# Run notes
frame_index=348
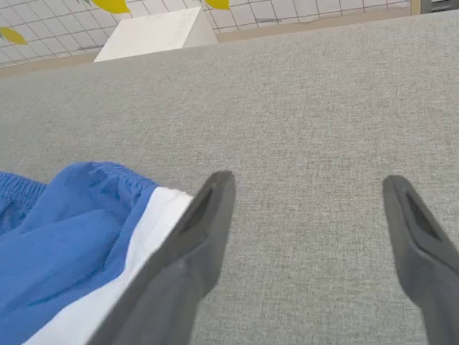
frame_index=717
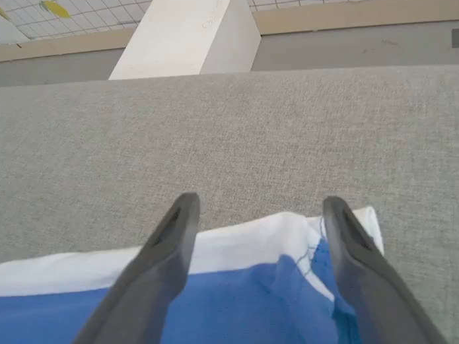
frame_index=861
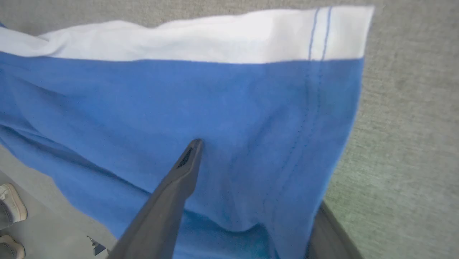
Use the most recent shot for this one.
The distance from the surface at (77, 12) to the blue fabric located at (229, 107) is 5 inches.
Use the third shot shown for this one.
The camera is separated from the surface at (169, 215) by 3 inches.
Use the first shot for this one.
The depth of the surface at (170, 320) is 3 inches.
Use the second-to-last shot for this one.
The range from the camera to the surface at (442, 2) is 22 inches.
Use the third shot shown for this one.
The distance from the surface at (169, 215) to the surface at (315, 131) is 3 inches.
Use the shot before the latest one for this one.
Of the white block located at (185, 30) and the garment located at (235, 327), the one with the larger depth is the white block.
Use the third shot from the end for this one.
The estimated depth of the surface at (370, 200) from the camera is 8 inches.
